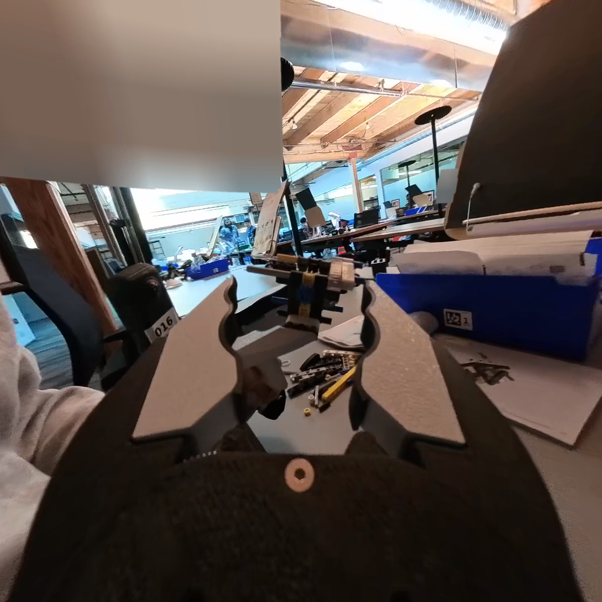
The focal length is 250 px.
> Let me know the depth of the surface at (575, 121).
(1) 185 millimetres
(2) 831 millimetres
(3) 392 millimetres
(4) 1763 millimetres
(3)
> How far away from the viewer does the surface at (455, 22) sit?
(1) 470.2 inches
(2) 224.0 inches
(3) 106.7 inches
(3)
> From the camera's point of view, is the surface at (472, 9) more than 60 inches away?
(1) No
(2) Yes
(2)
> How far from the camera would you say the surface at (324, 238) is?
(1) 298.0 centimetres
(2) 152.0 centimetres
(1)
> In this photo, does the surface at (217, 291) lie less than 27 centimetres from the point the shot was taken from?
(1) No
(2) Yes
(2)
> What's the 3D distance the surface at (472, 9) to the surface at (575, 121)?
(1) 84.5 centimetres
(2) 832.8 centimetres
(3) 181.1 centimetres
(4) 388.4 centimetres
(4)
